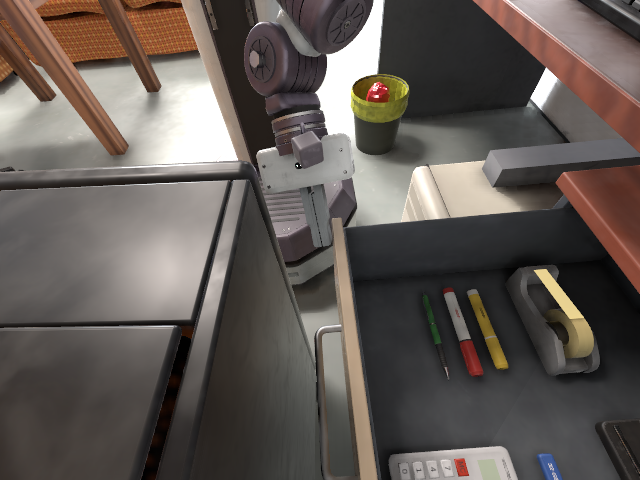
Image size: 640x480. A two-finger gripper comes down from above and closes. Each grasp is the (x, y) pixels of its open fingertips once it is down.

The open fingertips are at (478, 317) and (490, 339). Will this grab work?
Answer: No

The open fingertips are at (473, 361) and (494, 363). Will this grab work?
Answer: No

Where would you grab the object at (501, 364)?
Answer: [[472, 328], [495, 326]]

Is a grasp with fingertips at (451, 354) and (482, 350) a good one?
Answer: Yes

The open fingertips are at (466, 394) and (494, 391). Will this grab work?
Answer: No

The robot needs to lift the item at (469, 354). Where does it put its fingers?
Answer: [[447, 330], [472, 328]]

